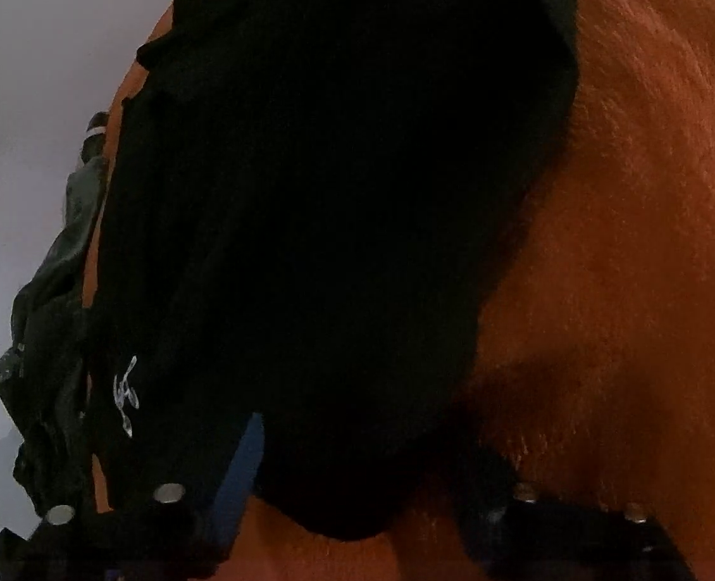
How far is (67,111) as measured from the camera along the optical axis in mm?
859

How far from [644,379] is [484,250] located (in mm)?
58

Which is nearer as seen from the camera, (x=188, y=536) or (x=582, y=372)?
(x=188, y=536)

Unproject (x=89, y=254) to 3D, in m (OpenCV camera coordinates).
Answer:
(-0.504, -0.075, 0.608)

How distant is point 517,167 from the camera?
0.099m

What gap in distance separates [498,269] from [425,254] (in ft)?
0.072

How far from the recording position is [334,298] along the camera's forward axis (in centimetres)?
13.0

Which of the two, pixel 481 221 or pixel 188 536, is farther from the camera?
pixel 481 221

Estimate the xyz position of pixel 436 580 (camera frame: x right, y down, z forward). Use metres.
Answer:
(0.028, 0.098, 0.103)

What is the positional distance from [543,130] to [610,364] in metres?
0.066

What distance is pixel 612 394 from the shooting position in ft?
0.268

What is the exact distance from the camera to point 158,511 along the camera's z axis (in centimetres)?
6.1

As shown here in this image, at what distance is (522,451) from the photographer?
95 mm

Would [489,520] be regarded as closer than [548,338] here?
Yes

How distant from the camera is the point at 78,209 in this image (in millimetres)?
631

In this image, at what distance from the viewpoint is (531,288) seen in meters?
0.103

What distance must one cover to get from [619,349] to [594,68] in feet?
0.284

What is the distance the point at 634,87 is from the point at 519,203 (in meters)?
0.056

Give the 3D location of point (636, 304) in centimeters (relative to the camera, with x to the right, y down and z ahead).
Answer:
(7.1, 0.3, 8.1)

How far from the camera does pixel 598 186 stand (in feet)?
0.302

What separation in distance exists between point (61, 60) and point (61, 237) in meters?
0.604
